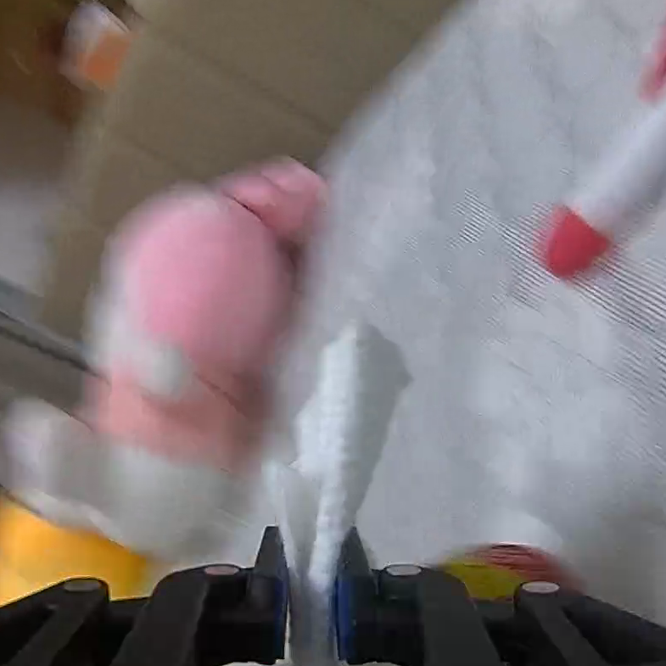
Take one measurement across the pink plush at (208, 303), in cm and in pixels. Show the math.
Real size: about 20.8 cm
Edge pixels: (107, 277), (288, 325)
Size in pixels = sqrt((288 - 107)^2 + (325 - 277)^2) = 187 px
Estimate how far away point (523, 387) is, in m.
0.32
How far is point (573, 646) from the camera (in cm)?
7.0
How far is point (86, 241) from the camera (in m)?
1.07
